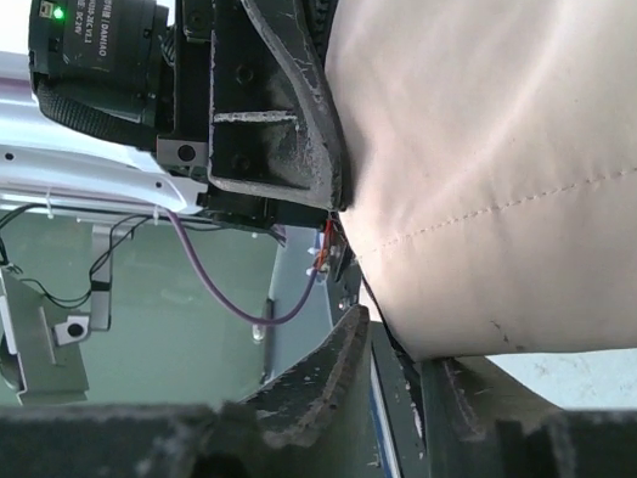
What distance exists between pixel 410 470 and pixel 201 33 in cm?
27.2

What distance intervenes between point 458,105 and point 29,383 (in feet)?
2.678

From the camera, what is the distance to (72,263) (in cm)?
93.7

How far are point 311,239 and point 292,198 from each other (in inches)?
21.63

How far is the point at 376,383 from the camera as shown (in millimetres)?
402

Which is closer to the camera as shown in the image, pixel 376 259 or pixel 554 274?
pixel 554 274

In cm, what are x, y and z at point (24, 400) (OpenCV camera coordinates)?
(-38.1, 21.4, 74.3)

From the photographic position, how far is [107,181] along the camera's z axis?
481mm

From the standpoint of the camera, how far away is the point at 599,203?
0.075m

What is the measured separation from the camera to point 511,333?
9.6 centimetres

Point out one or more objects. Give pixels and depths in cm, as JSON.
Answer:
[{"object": "cloth", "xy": [629, 139], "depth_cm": 7.1}]

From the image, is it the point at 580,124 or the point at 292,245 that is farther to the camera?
the point at 292,245

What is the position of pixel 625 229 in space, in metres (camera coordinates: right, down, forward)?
(0.046, -0.002, 0.073)

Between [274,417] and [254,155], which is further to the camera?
[254,155]

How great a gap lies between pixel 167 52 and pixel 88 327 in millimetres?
831

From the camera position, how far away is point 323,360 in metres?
0.102

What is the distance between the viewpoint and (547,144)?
0.271 ft

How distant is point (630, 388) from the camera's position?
6.31 inches
